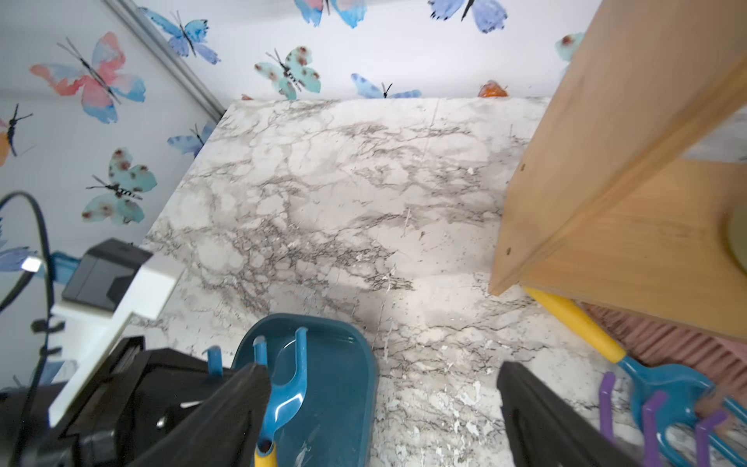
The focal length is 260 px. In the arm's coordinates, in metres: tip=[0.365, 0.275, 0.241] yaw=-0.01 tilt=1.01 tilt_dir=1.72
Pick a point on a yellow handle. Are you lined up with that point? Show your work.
Yellow handle: pixel (558, 305)
Where the gripper would land, going straight down: (426, 390)
Offset right in the image ≈ 0.141 m
Offset up in the image ≈ 0.069 m
Image right, in the arm's axes = (cos(yaw), sin(yaw)) = (cos(-0.01), sin(-0.01)) = (1.000, -0.010)
Image up, in the arm's axes = (-sin(yaw), cos(yaw)) = (0.010, 1.000)
Move = offset right × image right + offset up × image up = 0.141 × (1.000, -0.010) + 0.069 × (0.010, 1.000) = (0.142, 0.068) m
New position = tip + move = (0.365, 0.275) + (0.142, 0.068) = (0.507, 0.343) m
Distance to move = √(0.142² + 0.068²) = 0.157 m
Lined up (within 0.02 m)? 0.157 ≥ 0.02, so no
